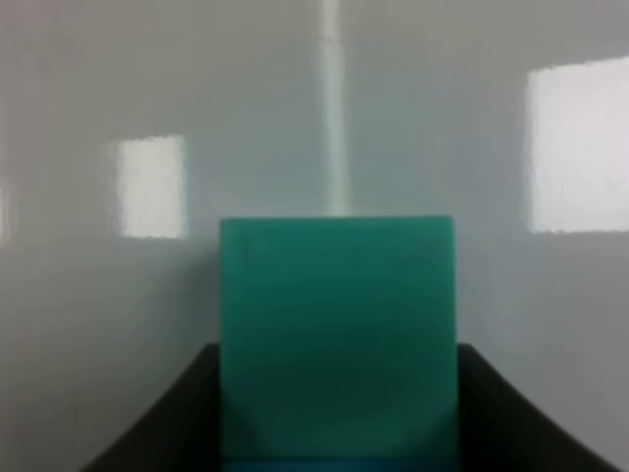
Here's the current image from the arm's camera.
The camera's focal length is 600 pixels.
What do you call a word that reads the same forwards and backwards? It's called a palindrome.
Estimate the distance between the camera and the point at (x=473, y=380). 10.5 centimeters, roughly.
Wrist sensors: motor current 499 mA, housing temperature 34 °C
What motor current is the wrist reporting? The motor current is 499 mA.
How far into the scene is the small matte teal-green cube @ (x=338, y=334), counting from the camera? Roughly 11.5 centimeters from the viewpoint.
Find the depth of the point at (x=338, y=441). I'd say 11.3 centimeters.
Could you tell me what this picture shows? A teal-green block sits between two dark gripper fingers, in front of a shiny grey surface with bright reflections.
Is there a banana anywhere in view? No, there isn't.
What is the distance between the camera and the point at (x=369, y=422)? The camera is 11.4 centimeters from the point at (x=369, y=422).
